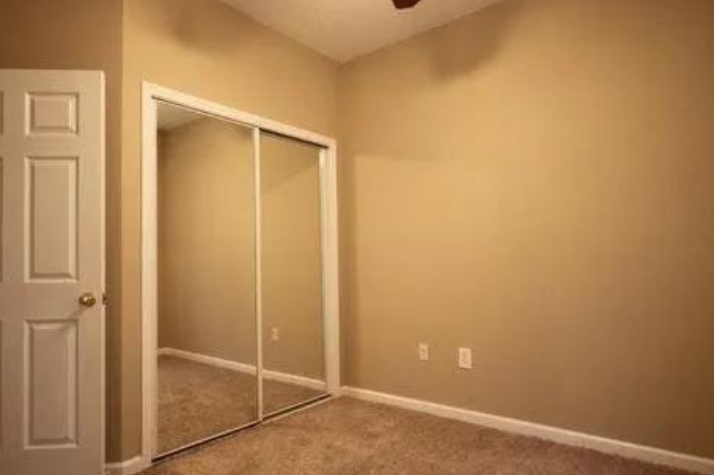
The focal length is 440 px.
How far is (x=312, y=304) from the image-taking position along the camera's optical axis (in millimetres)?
3545

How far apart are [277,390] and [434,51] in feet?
9.08

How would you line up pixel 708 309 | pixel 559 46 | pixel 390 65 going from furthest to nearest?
1. pixel 390 65
2. pixel 559 46
3. pixel 708 309

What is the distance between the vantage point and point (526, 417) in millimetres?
2676

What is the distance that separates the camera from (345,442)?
2565 mm

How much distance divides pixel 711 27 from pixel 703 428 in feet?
6.44

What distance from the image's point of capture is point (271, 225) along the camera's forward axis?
3419 mm

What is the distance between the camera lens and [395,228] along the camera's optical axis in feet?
10.7

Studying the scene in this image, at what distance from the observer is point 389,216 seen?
130 inches

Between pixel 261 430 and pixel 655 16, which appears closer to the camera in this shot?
pixel 655 16

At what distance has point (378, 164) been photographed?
11.1ft

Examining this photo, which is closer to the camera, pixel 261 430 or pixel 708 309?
pixel 708 309

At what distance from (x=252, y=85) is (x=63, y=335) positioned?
1878 mm

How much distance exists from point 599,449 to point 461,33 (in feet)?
8.81

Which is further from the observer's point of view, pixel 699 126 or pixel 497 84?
pixel 497 84

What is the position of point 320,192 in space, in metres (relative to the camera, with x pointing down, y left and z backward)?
(-0.36, 0.30, -3.54)

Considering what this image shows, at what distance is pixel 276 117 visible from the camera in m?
3.11

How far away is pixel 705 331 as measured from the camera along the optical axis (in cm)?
217

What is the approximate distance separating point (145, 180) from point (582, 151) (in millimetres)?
2439

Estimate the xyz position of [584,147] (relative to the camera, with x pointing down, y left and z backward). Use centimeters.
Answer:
(-51, -129, -252)

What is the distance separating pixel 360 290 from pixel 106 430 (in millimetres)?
1907

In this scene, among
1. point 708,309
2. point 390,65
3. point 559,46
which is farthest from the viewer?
point 390,65

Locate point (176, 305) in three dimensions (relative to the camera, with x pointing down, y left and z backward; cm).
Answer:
(53, 140, -335)
